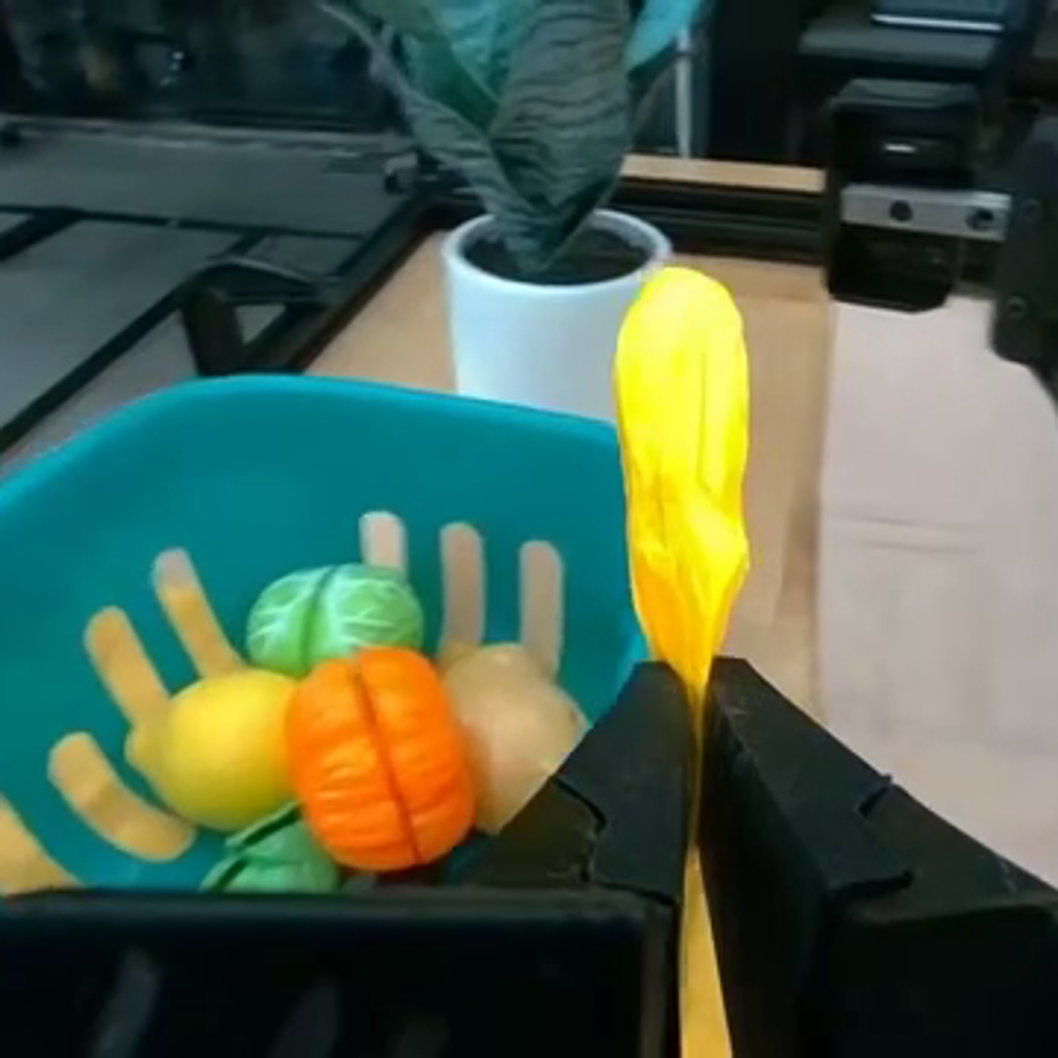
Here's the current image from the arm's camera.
- Going sideways from the left border of the picture to the orange ribbed toy pumpkin located at <374, 736>, would the path cross the small yellow fruit located at <213, 750>'s horizontal position?
a. no
b. yes
- b.
- If the orange ribbed toy pumpkin located at <374, 736> were nudged slightly to the left from the camera's view, would the orange ribbed toy pumpkin located at <374, 736> and the small yellow fruit located at <213, 750> end up closer together or further apart?
a. further apart
b. closer together
- b.
